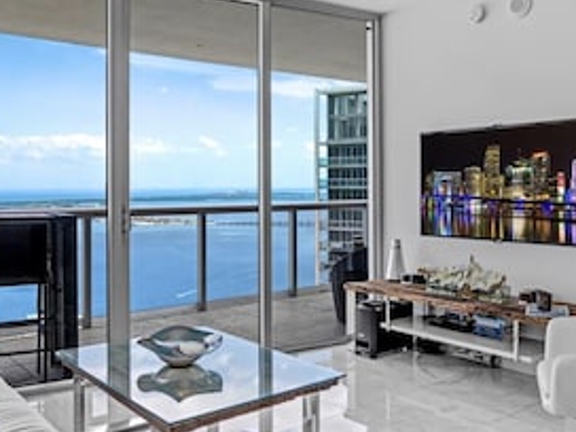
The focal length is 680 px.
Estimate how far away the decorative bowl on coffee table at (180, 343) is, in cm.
311.3
